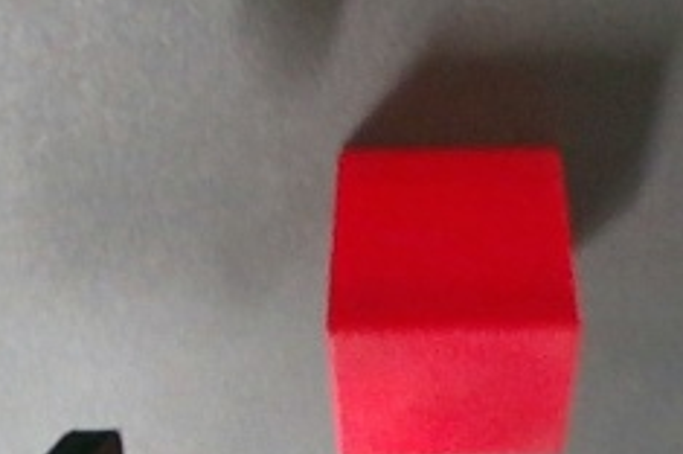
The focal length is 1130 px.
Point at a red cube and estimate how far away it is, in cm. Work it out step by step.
Position in the image: (457, 341)
Opposite edges: (326, 305), (579, 305)
Apparent span = 579 - 326 = 253 px
Real span ≈ 3.4 cm
Depth = focal length * real span / apparent span = 1130 * 3.4 / 253 = 15.2 cm
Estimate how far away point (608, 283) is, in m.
0.206
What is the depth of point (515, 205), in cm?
16.9
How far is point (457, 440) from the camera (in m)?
0.164
